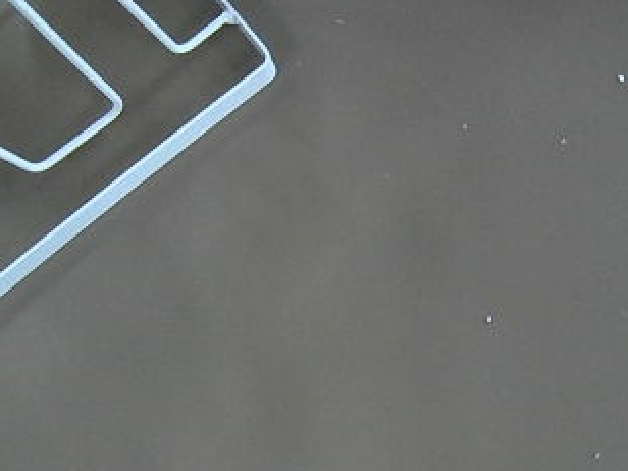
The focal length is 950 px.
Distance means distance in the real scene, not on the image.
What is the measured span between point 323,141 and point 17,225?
0.412 feet

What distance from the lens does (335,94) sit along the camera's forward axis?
1.281 ft

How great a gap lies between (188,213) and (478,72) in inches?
5.08

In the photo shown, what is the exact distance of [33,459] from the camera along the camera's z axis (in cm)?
37.4

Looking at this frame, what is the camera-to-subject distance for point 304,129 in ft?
1.28

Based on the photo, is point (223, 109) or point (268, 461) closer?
point (268, 461)

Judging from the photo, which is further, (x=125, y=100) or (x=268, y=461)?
(x=125, y=100)

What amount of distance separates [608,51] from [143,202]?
0.643 feet

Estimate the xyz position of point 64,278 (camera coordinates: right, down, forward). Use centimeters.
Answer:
(-9.8, 1.8, 38.8)

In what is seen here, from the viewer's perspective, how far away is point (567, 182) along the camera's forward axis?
14.63 inches

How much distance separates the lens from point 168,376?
0.38 metres

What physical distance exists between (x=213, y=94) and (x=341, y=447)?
0.493ft

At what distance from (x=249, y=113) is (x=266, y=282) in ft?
0.23

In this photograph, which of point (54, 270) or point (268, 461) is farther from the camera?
point (54, 270)

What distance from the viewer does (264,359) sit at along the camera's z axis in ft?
1.22

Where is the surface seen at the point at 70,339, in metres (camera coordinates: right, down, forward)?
(-0.095, 0.041, 0.383)

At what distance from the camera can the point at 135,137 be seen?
396 millimetres

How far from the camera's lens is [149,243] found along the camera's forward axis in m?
0.39

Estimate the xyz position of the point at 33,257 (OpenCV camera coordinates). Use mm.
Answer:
(-108, 9, 384)

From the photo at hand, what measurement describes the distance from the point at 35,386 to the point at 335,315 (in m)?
0.12

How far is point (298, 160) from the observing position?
0.39m
